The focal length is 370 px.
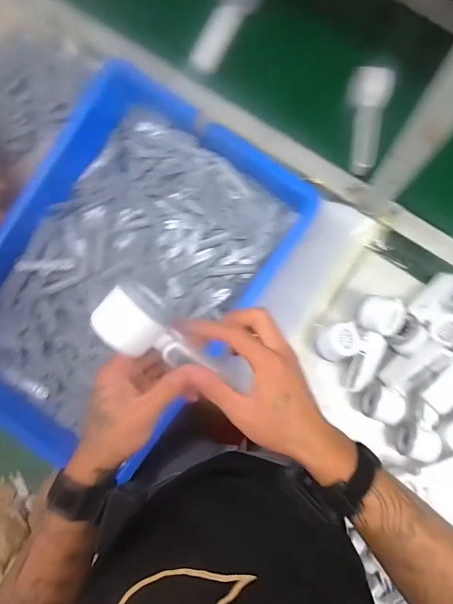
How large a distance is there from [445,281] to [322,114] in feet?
1.653

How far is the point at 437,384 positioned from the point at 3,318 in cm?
72.2

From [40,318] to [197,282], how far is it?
27.3cm

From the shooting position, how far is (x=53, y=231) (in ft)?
2.155

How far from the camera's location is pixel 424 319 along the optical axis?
0.604 metres

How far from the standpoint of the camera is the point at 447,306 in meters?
0.604

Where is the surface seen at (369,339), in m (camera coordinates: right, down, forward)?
(0.237, 0.064, 0.599)

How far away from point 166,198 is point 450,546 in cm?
61.3

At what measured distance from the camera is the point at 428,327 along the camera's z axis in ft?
1.966

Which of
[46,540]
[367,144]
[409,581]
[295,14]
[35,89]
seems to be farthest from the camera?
[295,14]

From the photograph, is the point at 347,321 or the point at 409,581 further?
the point at 347,321

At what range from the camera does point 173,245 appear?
66.0 centimetres

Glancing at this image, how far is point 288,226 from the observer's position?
24.75 inches

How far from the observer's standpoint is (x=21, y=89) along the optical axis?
70.6 cm

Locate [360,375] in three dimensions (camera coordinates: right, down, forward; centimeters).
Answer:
(22.6, 12.7, 60.6)

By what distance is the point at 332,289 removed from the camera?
0.667 metres

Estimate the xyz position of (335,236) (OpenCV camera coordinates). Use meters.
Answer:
(0.186, -0.105, 0.636)

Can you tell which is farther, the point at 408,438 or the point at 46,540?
the point at 408,438

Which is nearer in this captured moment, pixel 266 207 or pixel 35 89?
pixel 266 207

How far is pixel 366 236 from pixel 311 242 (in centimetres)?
10.9

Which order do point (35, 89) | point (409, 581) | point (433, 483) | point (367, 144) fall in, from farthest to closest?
point (35, 89) → point (367, 144) → point (433, 483) → point (409, 581)

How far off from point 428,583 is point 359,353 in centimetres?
35.6

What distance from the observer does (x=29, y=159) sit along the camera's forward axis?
2.369 feet
